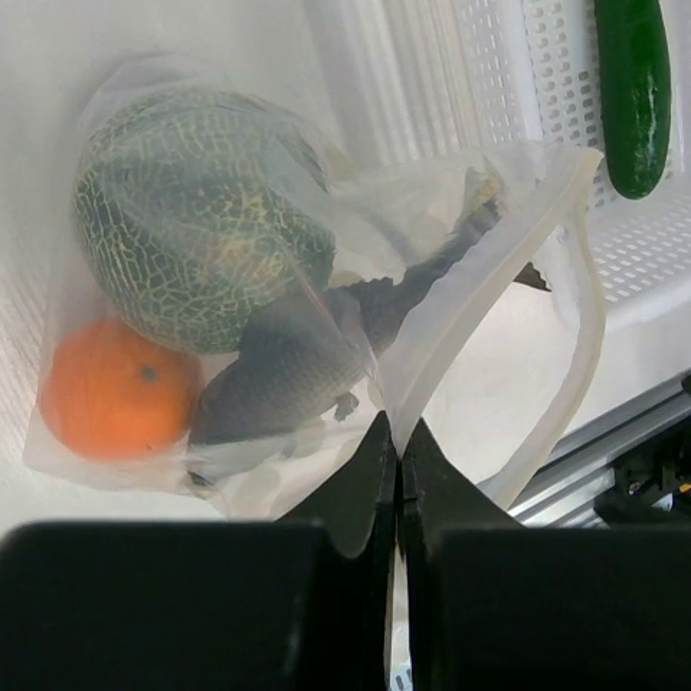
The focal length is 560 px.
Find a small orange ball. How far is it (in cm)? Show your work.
Location: (118, 395)
Endpoints: (52, 364), (186, 430)
Apparent span = √((186 - 52)² + (430 - 364)²) = 149 px
Real span ≈ 7.5 cm
Distance = focal length · real span / apparent span = 560 · 7.5 / 149 = 28.2 cm
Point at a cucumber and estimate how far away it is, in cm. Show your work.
Location: (631, 28)
Endpoints: (602, 100), (671, 96)
Apparent span = √((671 - 602)² + (100 - 96)²) = 69 px
Real span ≈ 4.9 cm
Distance = focal length · real span / apparent span = 560 · 4.9 / 69 = 39.8 cm
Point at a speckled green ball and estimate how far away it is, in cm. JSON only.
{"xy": [193, 244], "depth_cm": 23.1}
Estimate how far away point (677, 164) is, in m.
0.47
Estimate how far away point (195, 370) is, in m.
0.28
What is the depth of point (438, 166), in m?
0.37
